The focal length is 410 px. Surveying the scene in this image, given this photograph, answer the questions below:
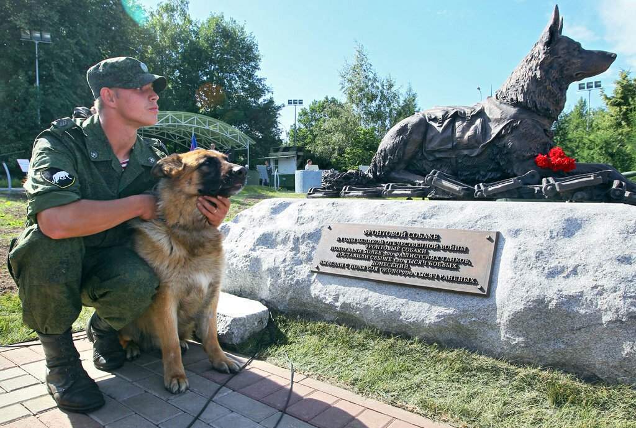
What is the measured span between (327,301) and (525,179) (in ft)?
7.98

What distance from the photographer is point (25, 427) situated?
213 centimetres

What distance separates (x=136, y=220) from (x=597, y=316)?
2954 millimetres

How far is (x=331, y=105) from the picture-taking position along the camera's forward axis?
30719mm

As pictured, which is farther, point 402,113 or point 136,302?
point 402,113

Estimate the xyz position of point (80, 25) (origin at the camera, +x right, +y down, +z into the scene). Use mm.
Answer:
(-15488, -12269, 26422)

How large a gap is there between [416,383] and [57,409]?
2.13 metres

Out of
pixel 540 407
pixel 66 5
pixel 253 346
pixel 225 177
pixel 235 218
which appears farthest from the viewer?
pixel 66 5

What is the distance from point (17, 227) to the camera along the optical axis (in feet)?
24.2

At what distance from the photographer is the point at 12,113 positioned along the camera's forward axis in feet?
76.5

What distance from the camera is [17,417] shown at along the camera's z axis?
7.31ft

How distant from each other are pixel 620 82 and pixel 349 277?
2161cm

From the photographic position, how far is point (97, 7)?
93.6 ft

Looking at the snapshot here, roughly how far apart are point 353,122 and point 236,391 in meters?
28.5

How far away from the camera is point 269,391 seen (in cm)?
256

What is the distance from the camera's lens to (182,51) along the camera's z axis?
38.1 meters

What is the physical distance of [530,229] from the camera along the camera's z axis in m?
2.82

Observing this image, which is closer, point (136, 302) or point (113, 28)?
point (136, 302)

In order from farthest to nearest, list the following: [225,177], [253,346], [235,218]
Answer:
[235,218], [253,346], [225,177]

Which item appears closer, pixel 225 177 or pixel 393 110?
pixel 225 177

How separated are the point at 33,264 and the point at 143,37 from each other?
3687 cm

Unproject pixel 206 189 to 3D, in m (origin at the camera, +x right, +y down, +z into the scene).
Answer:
(-0.75, -0.17, 2.73)

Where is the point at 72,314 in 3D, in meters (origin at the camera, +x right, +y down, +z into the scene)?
(-1.47, 0.60, 2.43)
